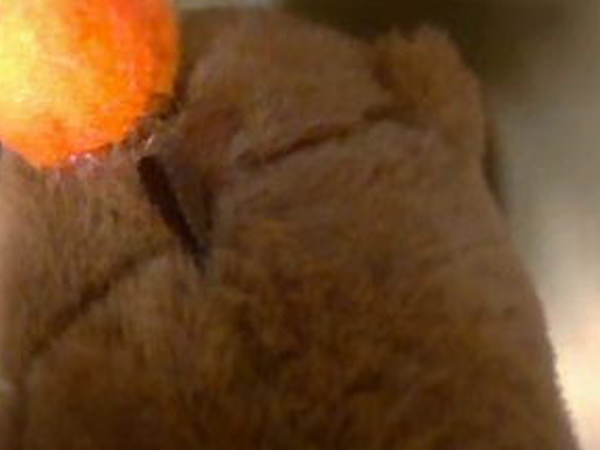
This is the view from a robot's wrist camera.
Relative to the camera, pixel x=318, y=374 sits at a depth of 7cm.
Relative to the camera, pixel x=464, y=336 sits at a depth of 7cm.
Relative to the camera, pixel x=88, y=200 sits at a depth of 9cm.
Relative to the camera, pixel x=158, y=86 sits at a depth of 9cm.
Relative to the camera, pixel x=517, y=21 sits at a depth of 17cm.
Relative to the camera, pixel x=40, y=164 sits at a depth of 9cm.
The range from the camera to pixel x=596, y=316 is 17cm.
From pixel x=517, y=21 to pixel x=464, y=336 it is 12cm.
